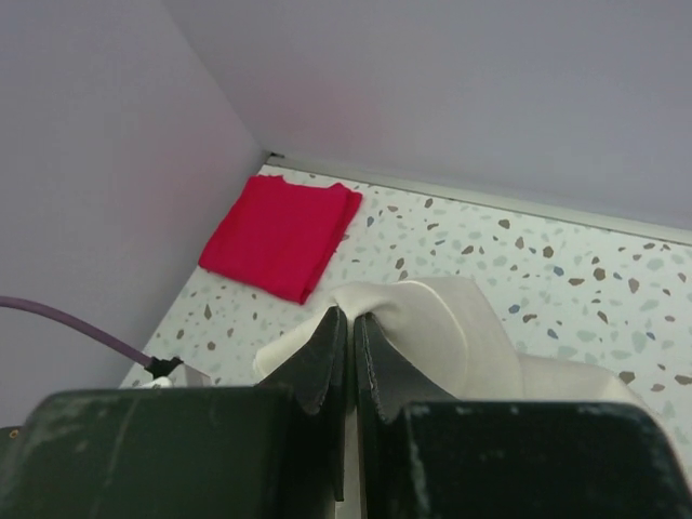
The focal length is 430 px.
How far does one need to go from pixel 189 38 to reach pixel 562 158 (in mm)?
608

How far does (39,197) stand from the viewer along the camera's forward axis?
1.935 feet

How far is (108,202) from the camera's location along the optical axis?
0.675 metres

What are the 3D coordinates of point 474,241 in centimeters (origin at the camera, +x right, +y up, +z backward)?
(18.1, 3.7, -64.4)

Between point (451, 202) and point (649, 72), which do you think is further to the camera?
point (451, 202)

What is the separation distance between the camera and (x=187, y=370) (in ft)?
0.938

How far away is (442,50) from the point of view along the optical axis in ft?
1.604

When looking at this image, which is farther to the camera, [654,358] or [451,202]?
[451,202]

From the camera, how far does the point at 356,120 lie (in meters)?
0.677

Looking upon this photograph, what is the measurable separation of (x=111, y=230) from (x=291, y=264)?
0.976ft

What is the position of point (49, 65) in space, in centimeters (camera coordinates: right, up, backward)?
(-40.6, 26.7, -55.9)

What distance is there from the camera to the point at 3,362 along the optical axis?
60.6 centimetres

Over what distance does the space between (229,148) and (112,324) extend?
39.7 cm

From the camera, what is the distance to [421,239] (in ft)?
2.218

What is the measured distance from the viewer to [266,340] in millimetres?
679

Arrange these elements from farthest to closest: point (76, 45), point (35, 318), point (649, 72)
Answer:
point (35, 318) → point (76, 45) → point (649, 72)

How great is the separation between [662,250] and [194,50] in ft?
2.546
